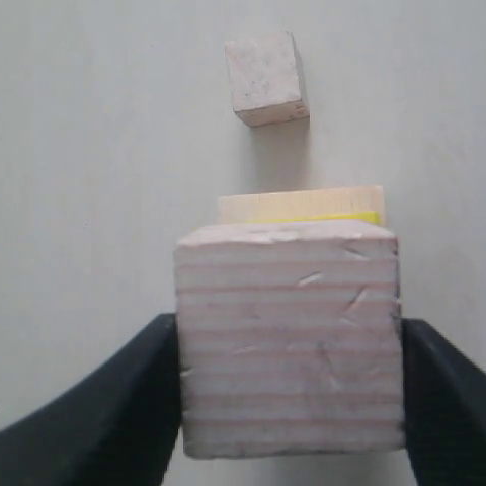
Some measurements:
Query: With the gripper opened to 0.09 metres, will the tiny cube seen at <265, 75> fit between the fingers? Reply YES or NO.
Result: YES
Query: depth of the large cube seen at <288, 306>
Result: roughly 0.11 metres
